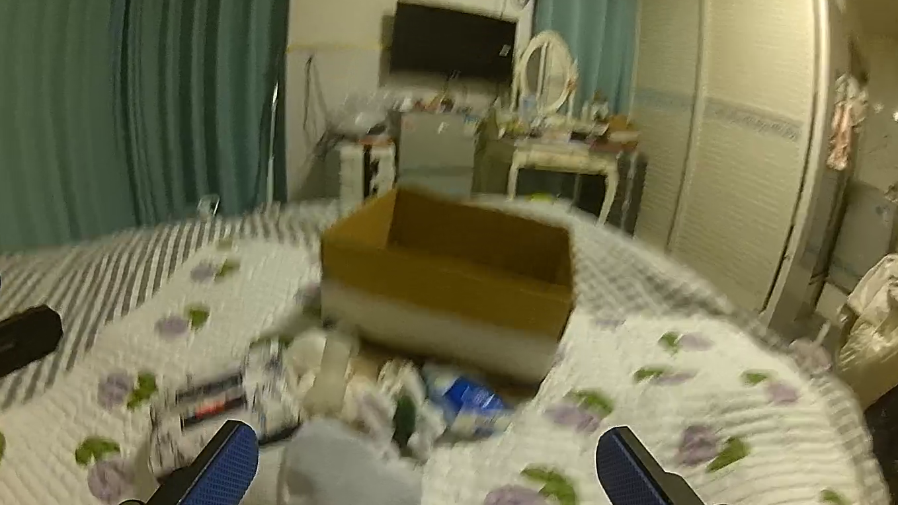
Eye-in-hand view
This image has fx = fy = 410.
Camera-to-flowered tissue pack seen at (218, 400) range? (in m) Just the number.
0.236

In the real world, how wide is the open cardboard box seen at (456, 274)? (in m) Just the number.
0.212

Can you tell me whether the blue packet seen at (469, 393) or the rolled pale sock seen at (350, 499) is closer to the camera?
rolled pale sock

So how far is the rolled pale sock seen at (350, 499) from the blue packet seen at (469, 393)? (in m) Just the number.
0.141

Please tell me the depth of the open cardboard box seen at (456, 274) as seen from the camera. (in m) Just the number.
0.314

